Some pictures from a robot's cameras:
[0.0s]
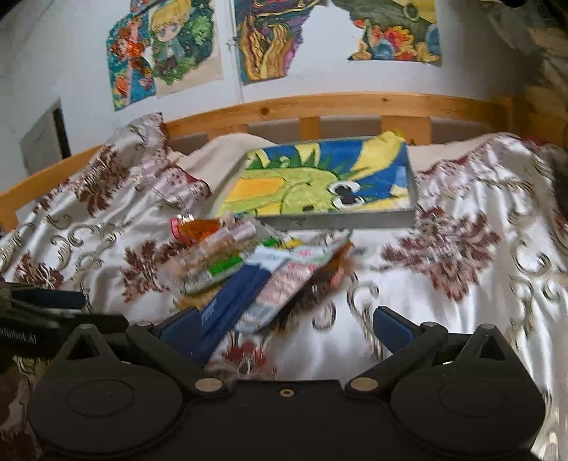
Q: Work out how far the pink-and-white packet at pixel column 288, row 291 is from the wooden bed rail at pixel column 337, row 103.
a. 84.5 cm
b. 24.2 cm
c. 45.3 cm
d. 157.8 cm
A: c
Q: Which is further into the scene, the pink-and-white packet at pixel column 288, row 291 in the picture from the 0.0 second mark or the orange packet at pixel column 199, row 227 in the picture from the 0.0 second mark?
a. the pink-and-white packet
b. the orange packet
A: b
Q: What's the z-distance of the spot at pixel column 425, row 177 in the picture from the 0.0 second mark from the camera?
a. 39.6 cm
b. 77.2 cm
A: a
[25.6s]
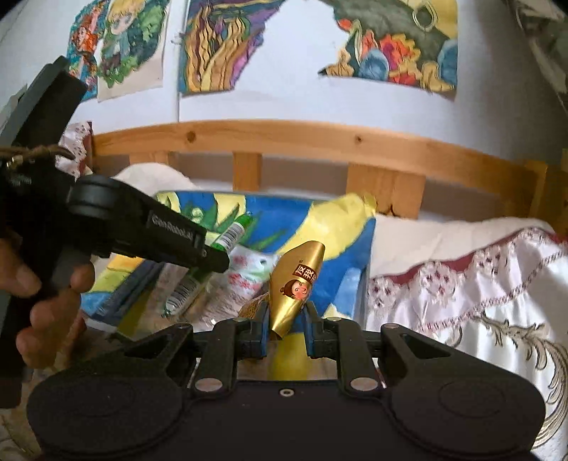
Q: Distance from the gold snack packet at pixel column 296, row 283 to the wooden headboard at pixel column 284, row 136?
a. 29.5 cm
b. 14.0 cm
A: a
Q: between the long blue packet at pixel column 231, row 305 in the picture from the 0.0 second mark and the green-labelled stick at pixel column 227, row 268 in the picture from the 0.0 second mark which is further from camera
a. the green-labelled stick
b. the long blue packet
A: a
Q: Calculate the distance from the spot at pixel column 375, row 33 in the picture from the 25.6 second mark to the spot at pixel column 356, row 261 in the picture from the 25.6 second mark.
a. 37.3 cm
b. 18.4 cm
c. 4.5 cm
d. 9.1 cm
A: a
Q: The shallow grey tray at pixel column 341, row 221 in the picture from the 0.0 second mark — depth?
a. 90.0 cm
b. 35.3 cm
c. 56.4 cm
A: b
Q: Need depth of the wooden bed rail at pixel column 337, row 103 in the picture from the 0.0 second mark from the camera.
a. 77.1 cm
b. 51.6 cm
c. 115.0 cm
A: b
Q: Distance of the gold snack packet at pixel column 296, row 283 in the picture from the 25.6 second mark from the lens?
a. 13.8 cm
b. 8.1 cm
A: a
